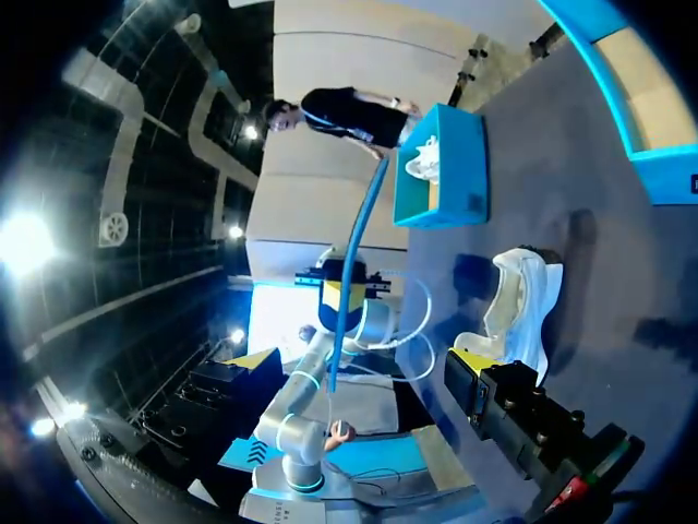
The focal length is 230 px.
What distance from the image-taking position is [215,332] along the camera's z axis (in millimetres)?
5184

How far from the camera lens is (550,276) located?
277 millimetres

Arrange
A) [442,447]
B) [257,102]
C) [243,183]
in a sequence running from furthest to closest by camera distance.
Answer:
[243,183] → [257,102] → [442,447]

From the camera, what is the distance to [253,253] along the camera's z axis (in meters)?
1.92

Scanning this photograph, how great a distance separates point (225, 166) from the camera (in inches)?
171.10

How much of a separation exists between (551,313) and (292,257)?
1.95 meters

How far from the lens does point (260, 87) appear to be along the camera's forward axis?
3.57m

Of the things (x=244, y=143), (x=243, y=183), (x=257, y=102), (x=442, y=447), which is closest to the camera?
(x=442, y=447)

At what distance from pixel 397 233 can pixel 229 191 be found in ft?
15.94

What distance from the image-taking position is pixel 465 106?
1.73 m

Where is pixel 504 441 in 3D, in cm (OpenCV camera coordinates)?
(4.6, 5.8, 4.9)

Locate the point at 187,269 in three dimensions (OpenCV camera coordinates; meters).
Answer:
(-3.945, 0.014, 3.981)

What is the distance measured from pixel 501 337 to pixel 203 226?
223.47 inches

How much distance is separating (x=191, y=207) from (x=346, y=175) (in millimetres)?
3930

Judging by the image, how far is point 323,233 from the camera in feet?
6.34

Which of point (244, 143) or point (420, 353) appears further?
point (244, 143)

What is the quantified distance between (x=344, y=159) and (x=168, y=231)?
3.86m

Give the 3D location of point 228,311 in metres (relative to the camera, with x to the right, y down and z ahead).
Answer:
(-3.927, 1.244, 5.704)

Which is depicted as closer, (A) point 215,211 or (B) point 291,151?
(B) point 291,151

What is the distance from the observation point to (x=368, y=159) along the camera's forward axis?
2039mm

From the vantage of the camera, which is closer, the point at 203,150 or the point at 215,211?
the point at 203,150

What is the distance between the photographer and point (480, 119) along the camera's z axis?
46.6 cm

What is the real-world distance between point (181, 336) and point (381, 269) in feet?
16.64
